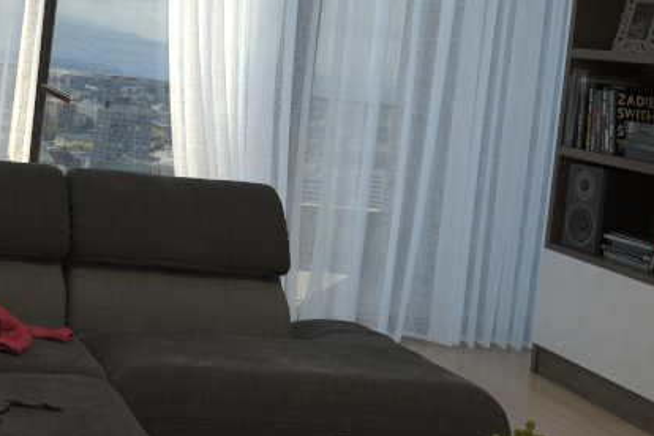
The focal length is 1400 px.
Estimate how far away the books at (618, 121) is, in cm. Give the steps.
Endpoints: (616, 87), (616, 154)
Actual size ~ 25.8 cm
Size in the image = 154 - 87 = 67 px
Depth = focal length * actual size / size in the image = 1400 * 25.8 / 67 = 539.1 cm
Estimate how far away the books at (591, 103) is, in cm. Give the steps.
Endpoints: (605, 73), (591, 150)
Actual size ~ 31.2 cm
Size in the image = sqrt((605 - 591)**2 + (150 - 73)**2) = 78 px
Depth = focal length * actual size / size in the image = 1400 * 31.2 / 78 = 560.0 cm
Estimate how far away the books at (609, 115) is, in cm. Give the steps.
Endpoints: (612, 85), (604, 153)
Actual size ~ 26.6 cm
Size in the image = sqrt((612 - 604)**2 + (153 - 85)**2) = 68 px
Depth = focal length * actual size / size in the image = 1400 * 26.6 / 68 = 547.6 cm
